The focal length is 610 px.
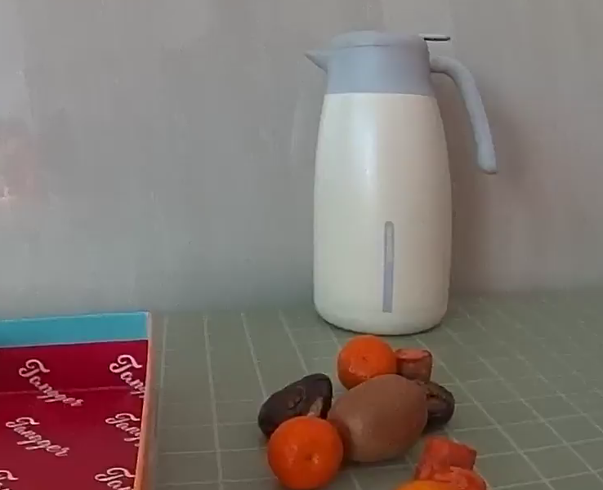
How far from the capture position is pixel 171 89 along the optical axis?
580 mm

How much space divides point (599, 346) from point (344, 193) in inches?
10.41

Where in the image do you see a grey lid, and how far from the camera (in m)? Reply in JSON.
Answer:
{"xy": [378, 69], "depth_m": 0.492}

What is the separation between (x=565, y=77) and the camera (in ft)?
2.108

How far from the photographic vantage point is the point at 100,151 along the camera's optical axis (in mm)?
579

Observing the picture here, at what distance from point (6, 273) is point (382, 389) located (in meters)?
0.436

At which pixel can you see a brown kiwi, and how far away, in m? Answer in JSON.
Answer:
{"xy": [379, 429], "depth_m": 0.310}

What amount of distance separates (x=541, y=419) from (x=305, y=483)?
183 millimetres

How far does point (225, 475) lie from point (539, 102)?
0.539 m

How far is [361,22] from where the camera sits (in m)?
0.598

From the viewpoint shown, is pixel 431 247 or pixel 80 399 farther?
pixel 431 247

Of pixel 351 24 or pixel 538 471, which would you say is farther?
pixel 351 24

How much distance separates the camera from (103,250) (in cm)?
59.6

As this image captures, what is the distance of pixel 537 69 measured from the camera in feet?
2.086

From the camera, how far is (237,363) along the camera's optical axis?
0.461m

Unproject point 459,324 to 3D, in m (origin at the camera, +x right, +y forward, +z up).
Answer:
(0.147, 0.550, -0.068)

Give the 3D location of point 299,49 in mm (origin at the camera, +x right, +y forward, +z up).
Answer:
(5, 593, 196)

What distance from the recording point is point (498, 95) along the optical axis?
0.634 m

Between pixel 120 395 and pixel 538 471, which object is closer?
pixel 538 471
